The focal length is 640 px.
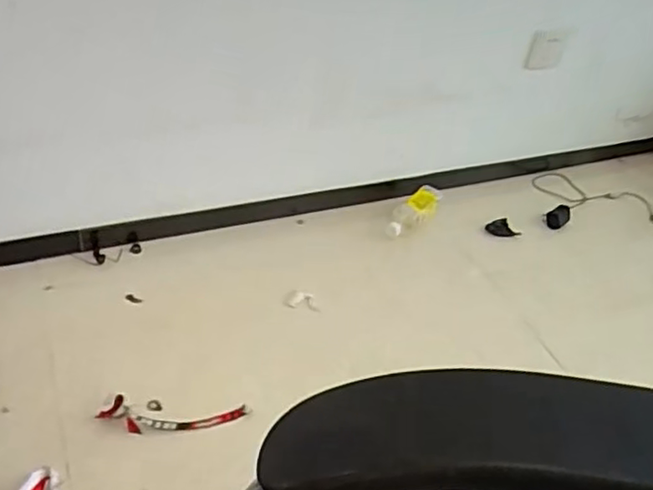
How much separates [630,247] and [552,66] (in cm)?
49.0

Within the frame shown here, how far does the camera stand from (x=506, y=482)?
0.216 metres

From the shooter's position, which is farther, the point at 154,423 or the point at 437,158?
the point at 437,158

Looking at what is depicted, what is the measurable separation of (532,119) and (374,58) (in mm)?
473

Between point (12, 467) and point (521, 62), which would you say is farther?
point (521, 62)

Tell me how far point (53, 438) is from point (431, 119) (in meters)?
0.904

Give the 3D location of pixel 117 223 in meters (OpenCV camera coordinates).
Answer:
(-0.378, -0.039, 1.173)

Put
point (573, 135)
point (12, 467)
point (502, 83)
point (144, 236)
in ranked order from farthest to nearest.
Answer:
point (573, 135) → point (502, 83) → point (144, 236) → point (12, 467)

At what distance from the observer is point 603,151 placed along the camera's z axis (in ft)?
5.186

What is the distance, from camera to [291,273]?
118.5 centimetres

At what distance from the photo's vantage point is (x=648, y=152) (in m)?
1.662

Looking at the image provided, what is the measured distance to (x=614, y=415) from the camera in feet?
0.744

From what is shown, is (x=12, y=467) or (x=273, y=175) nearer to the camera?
(x=12, y=467)

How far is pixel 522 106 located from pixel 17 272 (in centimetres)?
107.2

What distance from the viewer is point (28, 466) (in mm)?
880

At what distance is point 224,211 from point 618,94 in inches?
37.10

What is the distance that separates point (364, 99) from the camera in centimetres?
125.0

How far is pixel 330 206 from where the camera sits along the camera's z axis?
135.1cm

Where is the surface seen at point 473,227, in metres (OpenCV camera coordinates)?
(0.316, -0.039, 1.368)

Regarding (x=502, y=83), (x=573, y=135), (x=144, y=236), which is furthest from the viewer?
(x=573, y=135)

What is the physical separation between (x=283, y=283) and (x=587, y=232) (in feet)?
2.403

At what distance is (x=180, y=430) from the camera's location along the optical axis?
36.71 inches

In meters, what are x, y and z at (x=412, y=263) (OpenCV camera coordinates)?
(0.168, 0.036, 1.247)
